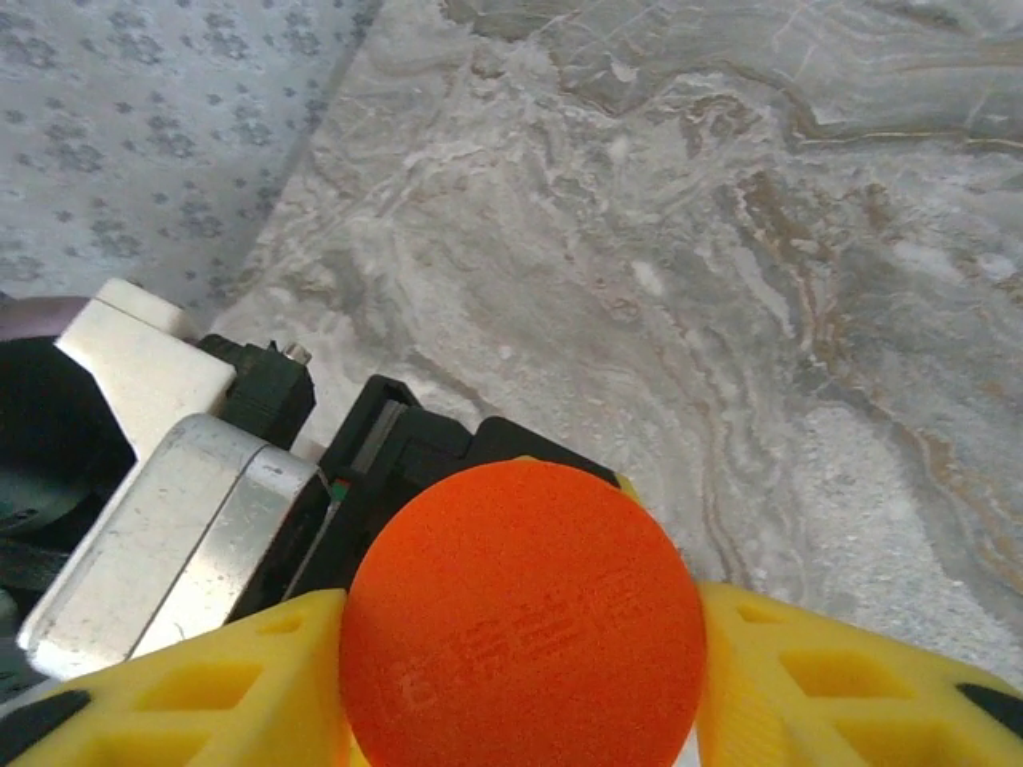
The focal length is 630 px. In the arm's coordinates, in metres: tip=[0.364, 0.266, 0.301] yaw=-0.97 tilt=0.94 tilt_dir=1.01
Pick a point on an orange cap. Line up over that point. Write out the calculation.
Orange cap: pixel (523, 619)
Spot straight below the gripper: (520, 620)
Error right in the picture ≈ 0.007 m
Error up in the picture ≈ 0.000 m
Picture right, in the arm's axes = (cos(yaw), sin(yaw)) = (cos(-0.97), sin(-0.97)) = (0.565, -0.825)
Picture up, in the arm's axes = (-sin(yaw), cos(yaw)) = (0.825, 0.565)
Move = error right × picture right + error up × picture up = 0.007 × (0.565, -0.825) + 0.000 × (0.825, 0.565) = (0.004, -0.006) m
New position = tip + move = (0.364, 0.266) + (0.004, -0.006) = (0.368, 0.260) m
Length of the move = √(0.004² + (-0.006)²) = 0.007 m
Lined up already (within 0.02 m)? 0.007 < 0.02, so yes
